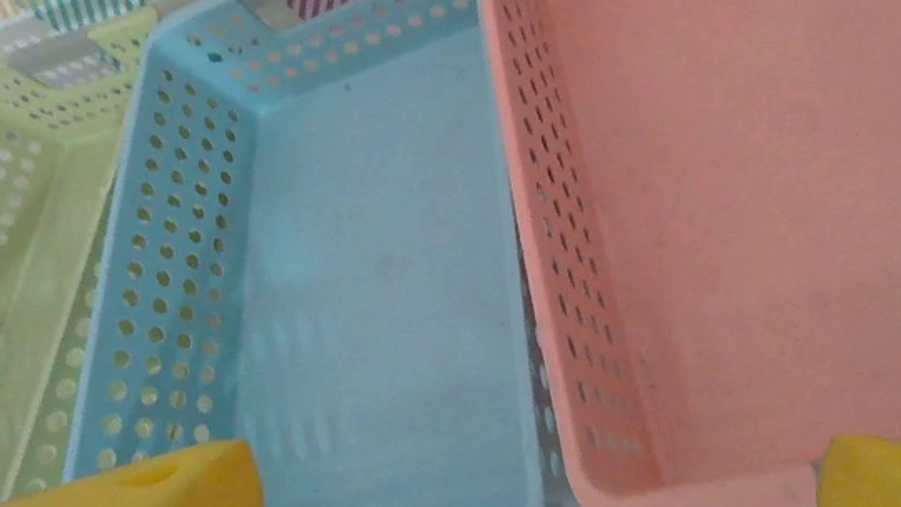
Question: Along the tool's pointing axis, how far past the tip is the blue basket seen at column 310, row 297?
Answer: 9.3 in ahead.

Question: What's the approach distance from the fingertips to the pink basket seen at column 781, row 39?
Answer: Still 9.5 in.

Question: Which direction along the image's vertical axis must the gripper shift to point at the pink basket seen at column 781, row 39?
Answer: Up.

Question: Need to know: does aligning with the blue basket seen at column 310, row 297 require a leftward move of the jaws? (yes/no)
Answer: yes

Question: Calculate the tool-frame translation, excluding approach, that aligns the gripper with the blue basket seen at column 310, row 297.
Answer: Move 4.8 in left and 4.8 in down.

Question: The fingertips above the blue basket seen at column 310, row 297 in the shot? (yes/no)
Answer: No.

